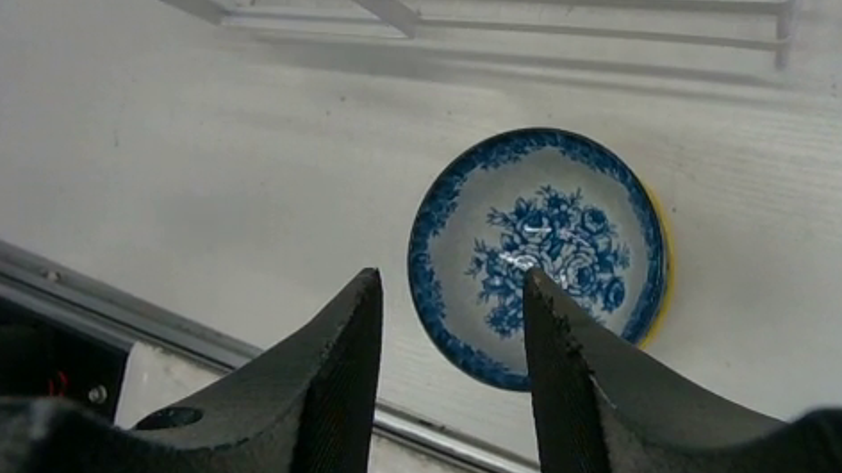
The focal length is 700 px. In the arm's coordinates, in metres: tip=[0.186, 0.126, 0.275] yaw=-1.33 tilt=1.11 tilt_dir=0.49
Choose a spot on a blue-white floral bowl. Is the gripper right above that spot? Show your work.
Blue-white floral bowl: pixel (546, 199)
Where the gripper would land: (640, 282)
Offset right in the image ≈ -0.049 m
Offset up in the image ≈ 0.042 m
Image right, in the arm's axes = (cos(yaw), sin(yaw)) = (cos(-1.33), sin(-1.33)) = (0.238, -0.971)
Image up, in the arm's axes = (-sin(yaw), cos(yaw)) = (0.971, 0.238)
Move = offset right × image right + offset up × image up = -0.049 × (0.238, -0.971) + 0.042 × (0.971, 0.238) = (0.029, 0.058) m
New position = tip + move = (0.186, 0.126) + (0.029, 0.058) = (0.215, 0.184) m
Distance to move = √(0.029² + 0.058²) = 0.065 m
Lined up (within 0.02 m)? 0.065 ≥ 0.02, so no
